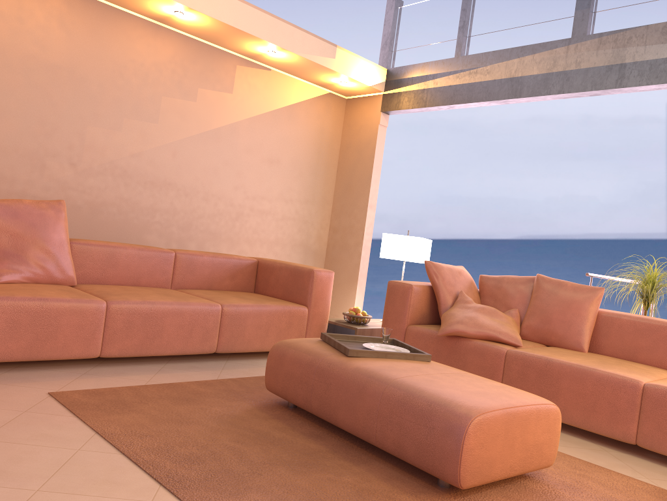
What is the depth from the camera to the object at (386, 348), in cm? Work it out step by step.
Edges: (363, 345), (407, 349)
Real size across the line of sight ≈ 22.6 cm
Size in pixels = sqrt((407 - 363)^2 + (349 - 345)^2) = 44 px
Focal length ≈ 580 px
Depth = focal length * real size / size in pixels = 580 * 22.6 / 44 = 297.9 cm
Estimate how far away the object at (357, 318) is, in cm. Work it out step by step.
Edges: (342, 313), (371, 319)
Real size across the line of sight ≈ 23.4 cm
Size in pixels = sqrt((371 - 342)^2 + (319 - 313)^2) = 30 px
Depth = focal length * real size / size in pixels = 580 * 23.4 / 30 = 452.4 cm
